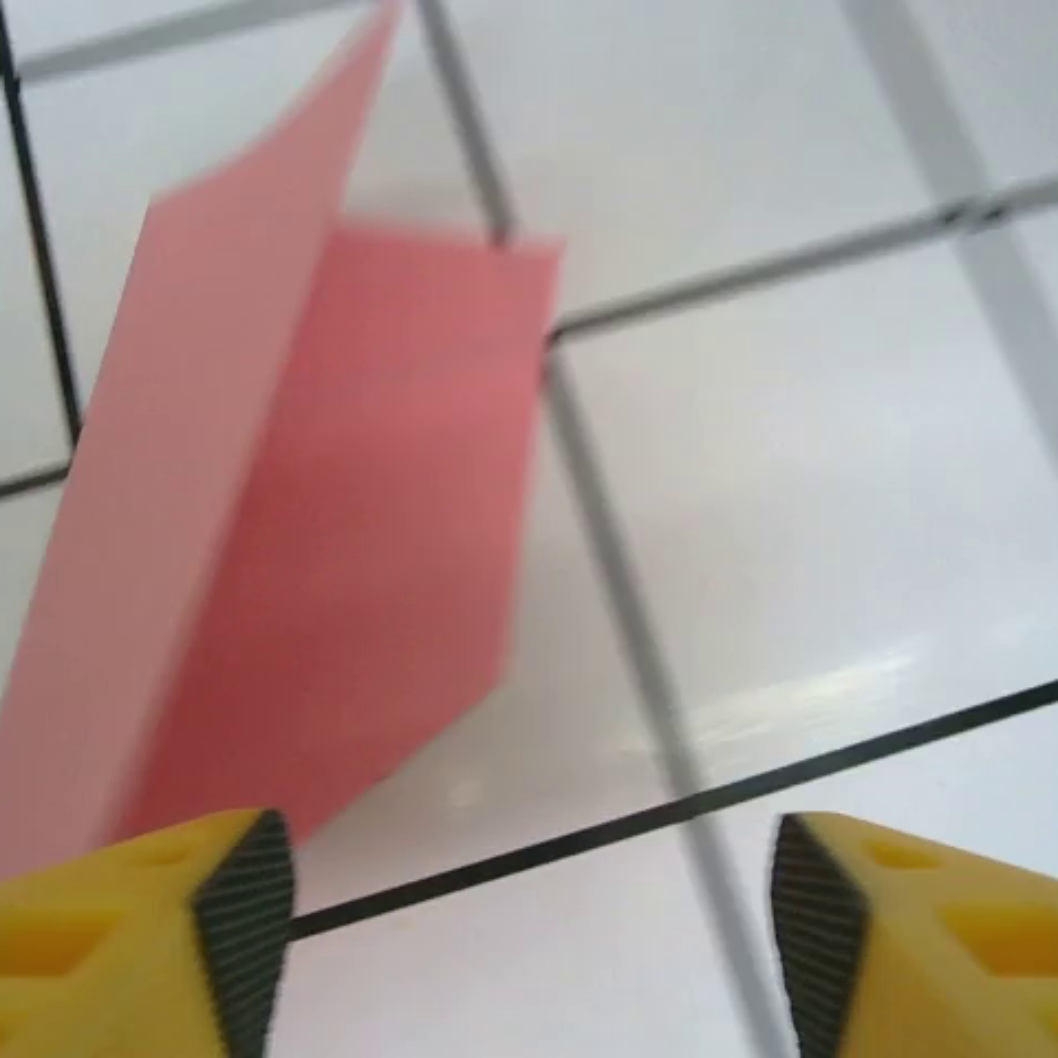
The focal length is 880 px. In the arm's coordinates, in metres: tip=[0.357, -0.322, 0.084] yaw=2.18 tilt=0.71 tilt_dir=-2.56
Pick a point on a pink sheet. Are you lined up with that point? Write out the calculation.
Pink sheet: pixel (303, 508)
Spot straight below the gripper: (520, 810)
Gap right in the image ≈ -0.044 m
Gap up in the image ≈ 0.060 m
Image right, in the arm's axes = (cos(yaw), sin(yaw)) = (cos(2.18), sin(2.18)) = (-0.572, 0.820)
Image up, in the arm's axes = (-sin(yaw), cos(yaw)) = (-0.820, -0.572)
Move = gap right · image right + gap up · image up = -0.044 · (-0.572, 0.820) + 0.060 · (-0.820, -0.572) = (-0.024, -0.070) m
Target = tip + move = (0.357, -0.322) + (-0.024, -0.070) = (0.333, -0.392) m
Length of the move = √((-0.024)² + (-0.070)²) = 0.074 m
Lined up (within 0.02 m)? 0.074 ≥ 0.02, so no
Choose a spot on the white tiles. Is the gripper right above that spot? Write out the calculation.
White tiles: pixel (810, 554)
Spot straight below the gripper: (520, 810)
Gap right in the image ≈ 0.058 m
Gap up in the image ≈ 0.050 m
Image right, in the arm's axes = (cos(yaw), sin(yaw)) = (cos(2.18), sin(2.18)) = (-0.572, 0.820)
Image up, in the arm's axes = (-sin(yaw), cos(yaw)) = (-0.820, -0.572)
Move = gap right · image right + gap up · image up = 0.058 · (-0.572, 0.820) + 0.050 · (-0.820, -0.572) = (-0.074, 0.019) m
Target = tip + move = (0.357, -0.322) + (-0.074, 0.019) = (0.283, -0.303) m
Length of the move = √((-0.074)² + 0.019²) = 0.076 m
Lined up (within 0.02 m)? 0.076 ≥ 0.02, so no
